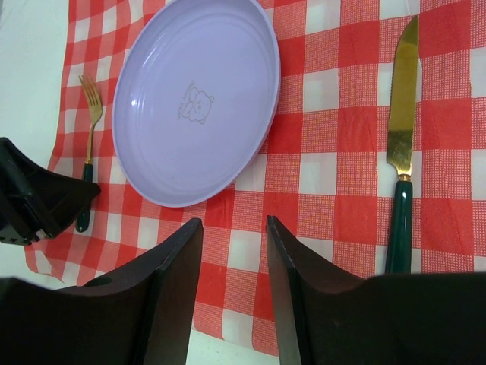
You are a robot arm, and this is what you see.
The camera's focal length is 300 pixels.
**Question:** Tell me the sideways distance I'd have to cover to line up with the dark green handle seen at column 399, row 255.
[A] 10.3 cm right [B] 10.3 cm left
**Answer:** A

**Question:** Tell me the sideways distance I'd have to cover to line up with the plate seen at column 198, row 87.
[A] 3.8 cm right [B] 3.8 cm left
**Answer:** B

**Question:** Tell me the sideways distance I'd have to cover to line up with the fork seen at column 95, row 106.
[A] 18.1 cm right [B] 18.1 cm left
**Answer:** B

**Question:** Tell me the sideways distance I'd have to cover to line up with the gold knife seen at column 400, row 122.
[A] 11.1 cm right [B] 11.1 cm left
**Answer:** A

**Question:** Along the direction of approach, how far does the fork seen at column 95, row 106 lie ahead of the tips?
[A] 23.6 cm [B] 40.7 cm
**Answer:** A

